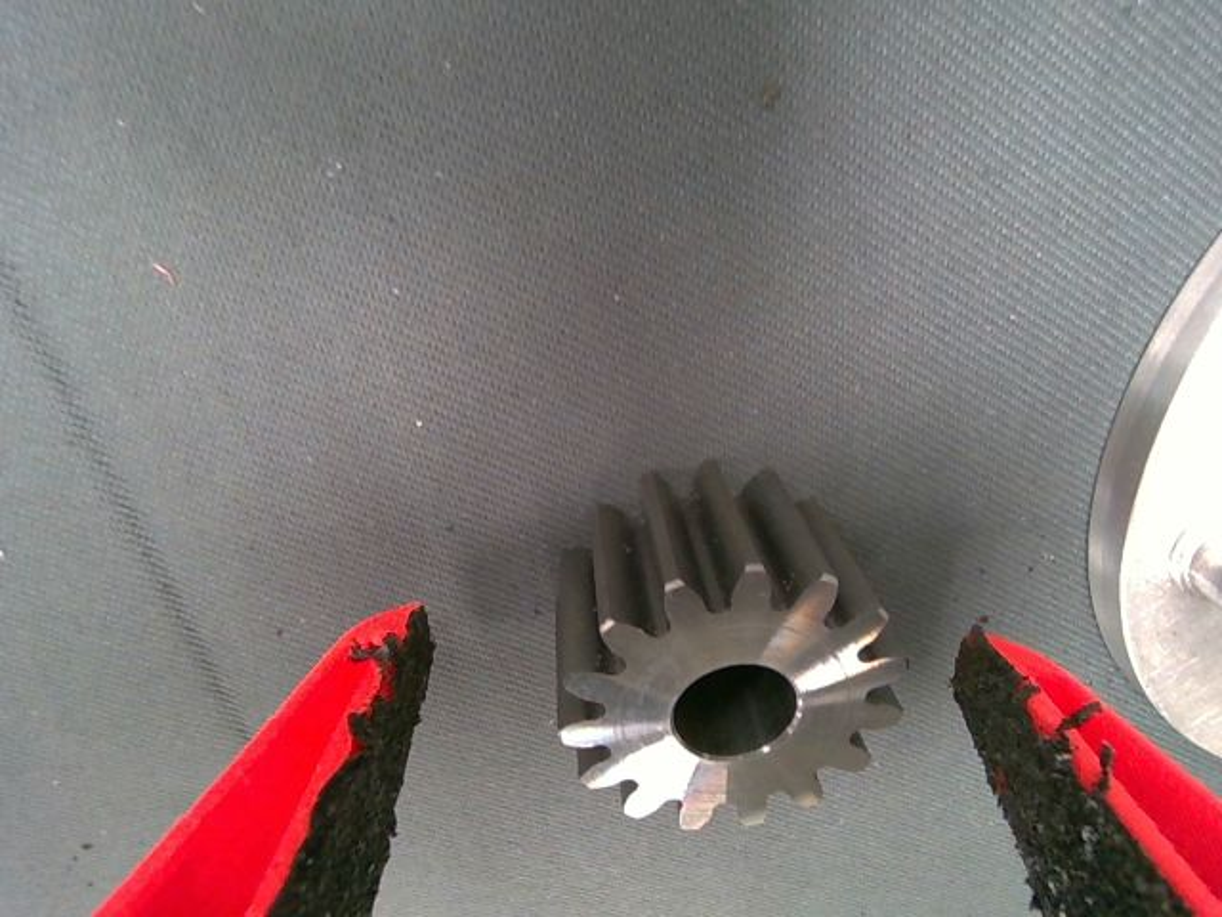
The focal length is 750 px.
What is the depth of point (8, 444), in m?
0.09
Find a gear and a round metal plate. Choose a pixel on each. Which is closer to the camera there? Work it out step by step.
Gear: at (659, 660), depth ≈ 8.4 cm
Round metal plate: at (1156, 511), depth ≈ 10.5 cm
Comparison: 8.4 < 10.5
Closer to the camera: gear
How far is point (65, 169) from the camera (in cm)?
7.9
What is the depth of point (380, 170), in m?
0.08
